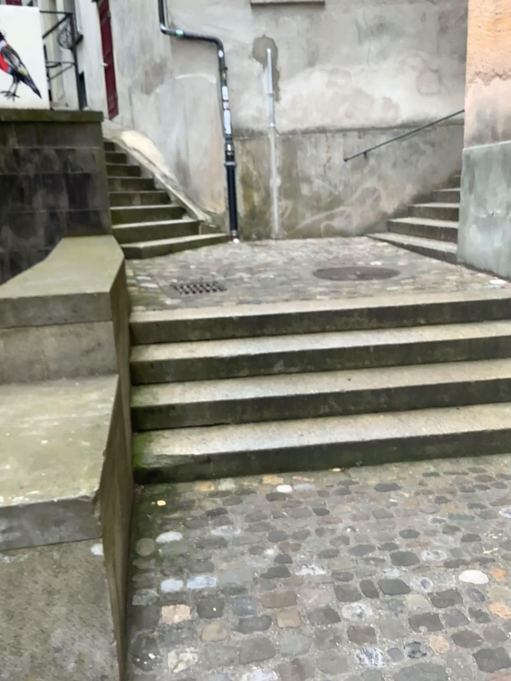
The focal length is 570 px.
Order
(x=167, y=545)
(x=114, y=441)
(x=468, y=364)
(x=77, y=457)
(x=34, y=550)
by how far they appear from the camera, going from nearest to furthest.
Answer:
(x=34, y=550), (x=77, y=457), (x=114, y=441), (x=167, y=545), (x=468, y=364)

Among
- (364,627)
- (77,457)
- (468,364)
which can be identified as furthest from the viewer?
(468,364)

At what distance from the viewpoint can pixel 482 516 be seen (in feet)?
7.77

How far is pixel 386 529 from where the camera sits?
231 centimetres

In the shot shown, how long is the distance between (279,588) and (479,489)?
1106mm

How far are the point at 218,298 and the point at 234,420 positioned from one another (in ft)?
4.02

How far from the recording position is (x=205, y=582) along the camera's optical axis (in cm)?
203

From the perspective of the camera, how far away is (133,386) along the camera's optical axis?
3170mm

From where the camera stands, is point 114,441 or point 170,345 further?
point 170,345

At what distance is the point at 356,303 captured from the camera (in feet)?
12.3

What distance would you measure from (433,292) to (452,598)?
7.78 ft

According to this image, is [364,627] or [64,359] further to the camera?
[64,359]

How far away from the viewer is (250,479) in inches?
108

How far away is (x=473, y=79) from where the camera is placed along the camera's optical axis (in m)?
4.39

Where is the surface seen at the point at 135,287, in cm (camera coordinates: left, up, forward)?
(90, 35, 434)

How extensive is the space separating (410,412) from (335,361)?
53 centimetres

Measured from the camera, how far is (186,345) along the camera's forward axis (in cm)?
339

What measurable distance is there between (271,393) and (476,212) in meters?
2.54

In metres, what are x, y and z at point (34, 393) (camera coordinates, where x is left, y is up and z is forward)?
(0.81, -0.22, 2.10)

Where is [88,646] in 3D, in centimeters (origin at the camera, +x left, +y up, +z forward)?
(43, -82, 149)

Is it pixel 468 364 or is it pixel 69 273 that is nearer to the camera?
pixel 69 273

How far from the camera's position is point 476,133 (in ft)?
14.6

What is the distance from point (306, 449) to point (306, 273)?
6.49ft
